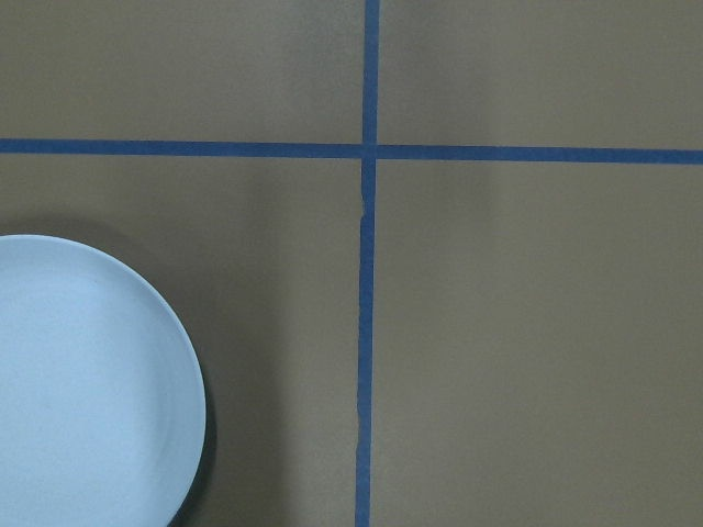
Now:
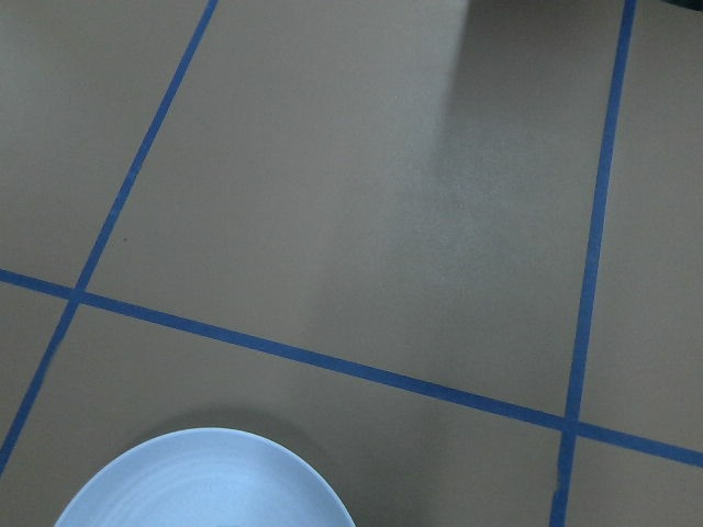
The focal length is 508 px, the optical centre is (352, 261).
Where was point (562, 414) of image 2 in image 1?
[361, 141]
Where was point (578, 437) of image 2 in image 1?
[377, 160]
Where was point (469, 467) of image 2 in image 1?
[277, 215]
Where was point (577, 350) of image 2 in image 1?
[367, 73]
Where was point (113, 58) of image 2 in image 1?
out of view
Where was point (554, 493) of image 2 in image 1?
[361, 219]
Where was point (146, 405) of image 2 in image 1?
out of view
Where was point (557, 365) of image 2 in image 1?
[349, 93]
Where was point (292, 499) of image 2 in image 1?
[105, 287]
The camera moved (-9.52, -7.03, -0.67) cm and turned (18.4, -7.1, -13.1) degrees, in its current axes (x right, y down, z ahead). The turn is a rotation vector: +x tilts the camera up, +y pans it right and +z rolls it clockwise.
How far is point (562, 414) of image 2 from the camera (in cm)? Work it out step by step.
Match in image 1: (361, 141)
Lens distortion: small
Corrected for the turn = (361, 141) rotated by (-18.4, 7.1, 13.1) degrees = (432, 317)
Disparity in x = 432 − 562 = -130 px
Pixels from centre = 432 − 352 = 80 px
Depth = (focal length × move right − pixels from centre × move ahead) / disparity = (508 × (-9.52) − 80 × (-0.67)) / (-130) = (-4836.16 − (-53.6)) / (-130) = -4782.56 / (-130) = 36.8 cm
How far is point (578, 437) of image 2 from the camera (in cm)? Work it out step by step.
Match in image 1: (377, 160)
Lens distortion: small
Corrected for the turn = (377, 160) rotated by (-18.4, 7.1, 13.1) degrees = (444, 339)
Disparity in x = 444 − 578 = -134 px
Pixels from centre = 444 − 352 = 92 px
Depth = (focal length × move right − pixels from centre × move ahead) / disparity = (508 × (-9.52) − 92 × (-0.67)) / (-134) = (-4836.16 − (-61.64)) / (-134) = -4774.52 / (-134) = 35.6 cm
